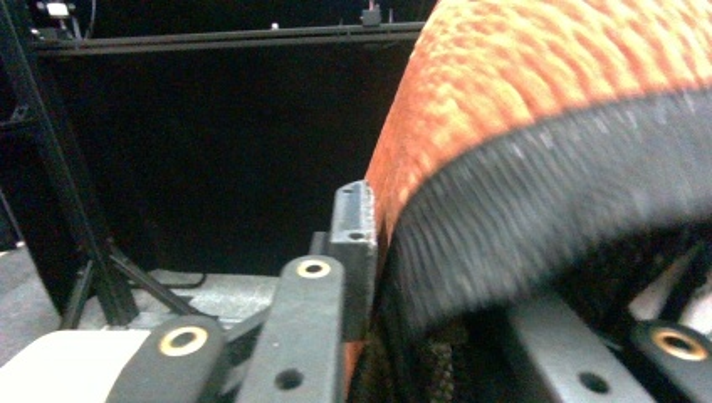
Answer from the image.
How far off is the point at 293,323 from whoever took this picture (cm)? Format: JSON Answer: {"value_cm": 6.0}
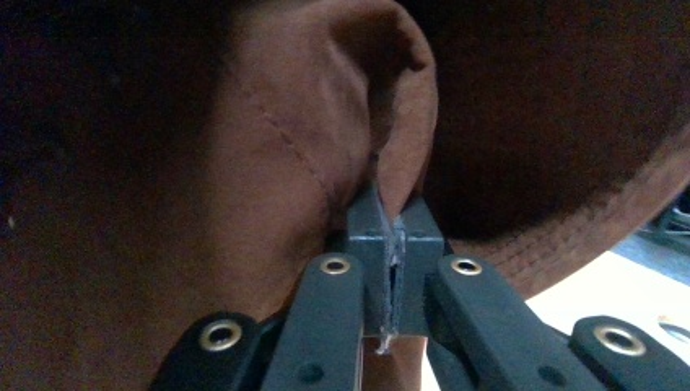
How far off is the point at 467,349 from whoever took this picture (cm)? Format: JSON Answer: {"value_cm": 5.7}
